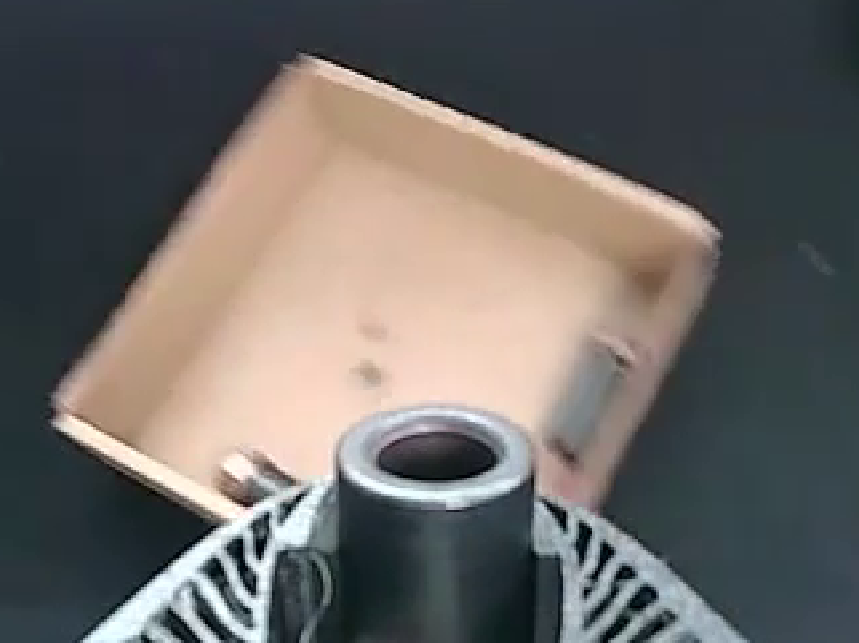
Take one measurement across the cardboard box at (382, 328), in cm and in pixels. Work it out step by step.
Real span ≈ 17.0 cm
Endpoints: (176, 224), (623, 451)
Span in pixels = √((623 − 176)² + (451 − 224)²) = 501 px
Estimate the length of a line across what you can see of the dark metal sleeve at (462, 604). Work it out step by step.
Real span ≈ 1.9 cm
Endpoints: (345, 608), (534, 603)
Span in pixels = √((534 − 345)² + (608 − 603)²) = 189 px
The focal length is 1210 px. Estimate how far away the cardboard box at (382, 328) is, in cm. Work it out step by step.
Depth = focal length × real span / span in pixels = 1210 × 17.0 / 501 = 41.1 cm
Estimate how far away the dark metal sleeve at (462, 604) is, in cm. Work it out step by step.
Depth = focal length × real span / span in pixels = 1210 × 1.9 / 189 = 12.2 cm
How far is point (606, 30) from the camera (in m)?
0.49
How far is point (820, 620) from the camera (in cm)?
37.2
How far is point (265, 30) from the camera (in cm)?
51.3
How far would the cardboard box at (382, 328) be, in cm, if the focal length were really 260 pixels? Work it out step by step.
Depth = focal length × real span / span in pixels = 260 × 17.0 / 501 = 8.8 cm
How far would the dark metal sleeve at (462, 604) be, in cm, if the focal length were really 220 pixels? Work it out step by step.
Depth = focal length × real span / span in pixels = 220 × 1.9 / 189 = 2.2 cm
